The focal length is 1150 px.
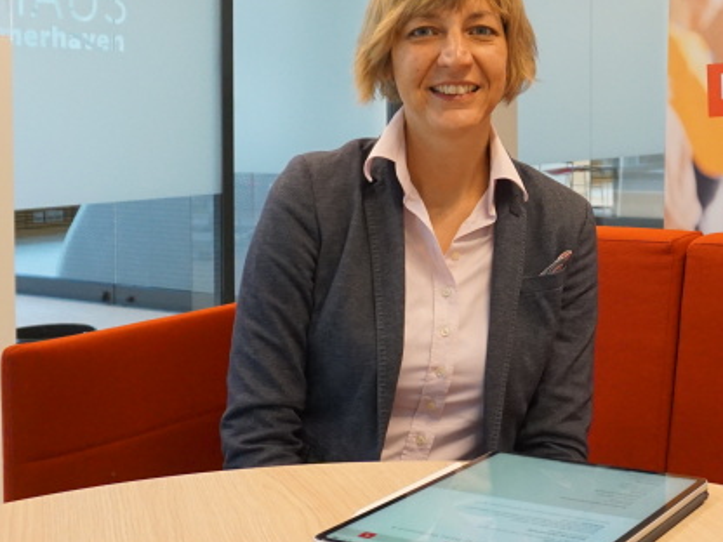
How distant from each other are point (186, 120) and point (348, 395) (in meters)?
3.15

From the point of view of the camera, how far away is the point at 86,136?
4.28 metres

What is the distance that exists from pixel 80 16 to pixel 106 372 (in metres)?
2.69

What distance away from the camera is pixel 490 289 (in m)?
1.74

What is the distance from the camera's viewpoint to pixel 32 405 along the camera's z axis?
1.77 meters

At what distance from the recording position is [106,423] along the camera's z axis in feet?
6.03

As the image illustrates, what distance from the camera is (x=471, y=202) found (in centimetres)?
183

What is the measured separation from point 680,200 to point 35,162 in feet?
7.08

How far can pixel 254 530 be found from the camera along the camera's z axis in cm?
120

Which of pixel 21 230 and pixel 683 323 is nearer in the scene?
pixel 683 323

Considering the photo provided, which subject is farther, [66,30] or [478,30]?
[66,30]

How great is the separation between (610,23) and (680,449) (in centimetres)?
554

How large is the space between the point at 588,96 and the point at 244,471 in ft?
19.7

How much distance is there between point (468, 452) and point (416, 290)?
255mm

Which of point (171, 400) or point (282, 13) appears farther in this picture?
point (282, 13)

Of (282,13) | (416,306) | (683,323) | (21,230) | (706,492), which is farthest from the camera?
(282,13)

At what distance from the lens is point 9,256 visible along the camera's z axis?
129 inches

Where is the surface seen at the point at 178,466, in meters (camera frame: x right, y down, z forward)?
(-0.28, 0.30, 1.96)

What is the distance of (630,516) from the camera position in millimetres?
1138

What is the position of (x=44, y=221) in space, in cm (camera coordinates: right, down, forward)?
(-104, -18, 418)

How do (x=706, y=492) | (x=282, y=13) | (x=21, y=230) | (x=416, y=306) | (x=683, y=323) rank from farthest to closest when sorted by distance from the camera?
(x=282, y=13)
(x=21, y=230)
(x=683, y=323)
(x=416, y=306)
(x=706, y=492)

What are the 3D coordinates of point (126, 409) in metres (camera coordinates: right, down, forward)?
(-0.34, 0.20, 1.86)

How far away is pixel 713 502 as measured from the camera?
47.7 inches
